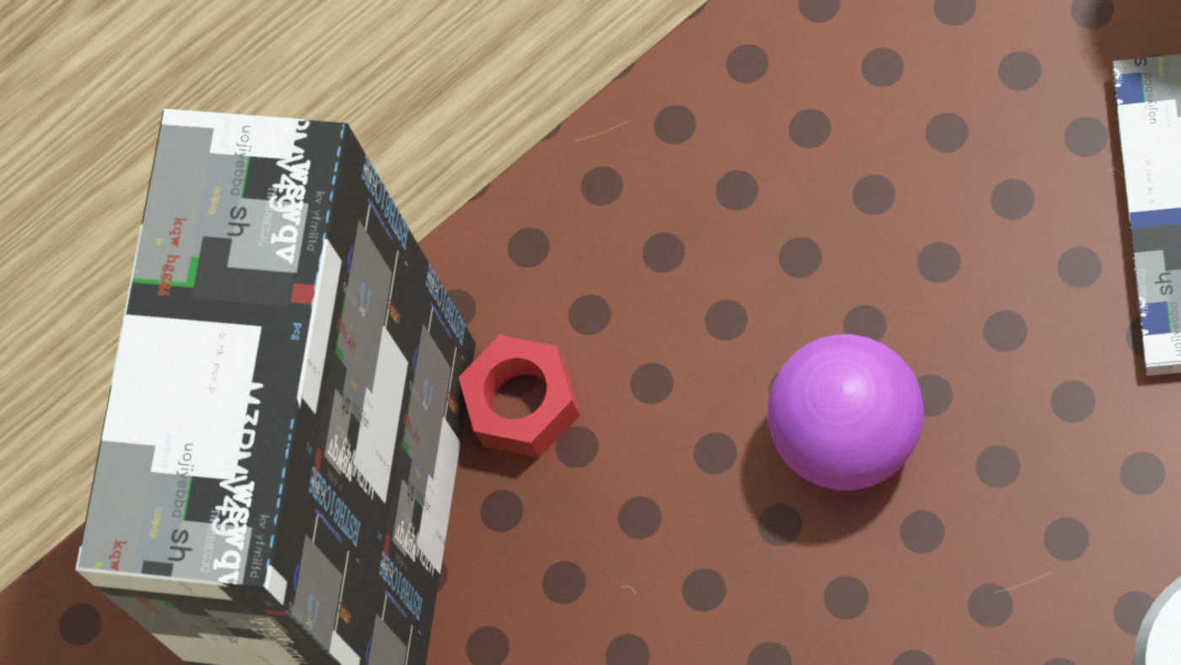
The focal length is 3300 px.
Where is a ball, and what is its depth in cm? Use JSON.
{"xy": [845, 412], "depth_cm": 117.5}
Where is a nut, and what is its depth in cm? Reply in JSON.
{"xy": [504, 367], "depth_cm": 124.5}
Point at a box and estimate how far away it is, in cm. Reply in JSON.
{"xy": [277, 406], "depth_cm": 102.4}
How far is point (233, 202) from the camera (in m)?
1.048
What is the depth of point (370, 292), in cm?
109.9
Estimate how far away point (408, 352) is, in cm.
115.8
